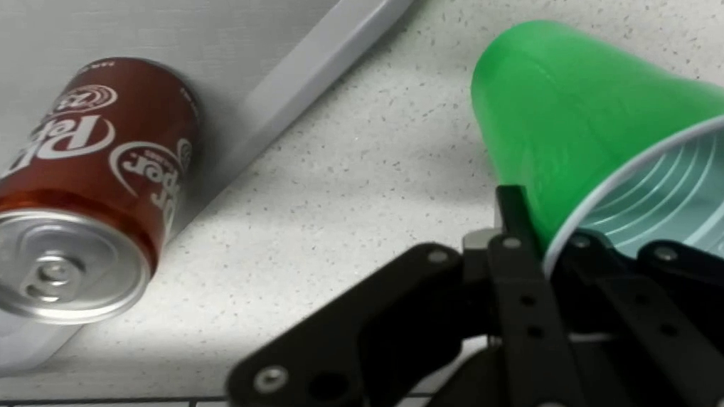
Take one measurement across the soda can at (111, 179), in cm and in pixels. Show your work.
Actual size ≈ 11.3 cm
Edges: (13, 312), (183, 83)
Size in the image = sqrt((183 - 13)^2 + (312 - 83)^2) = 285 px
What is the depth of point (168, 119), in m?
0.218
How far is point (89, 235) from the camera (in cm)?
16.5
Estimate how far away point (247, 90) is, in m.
0.254
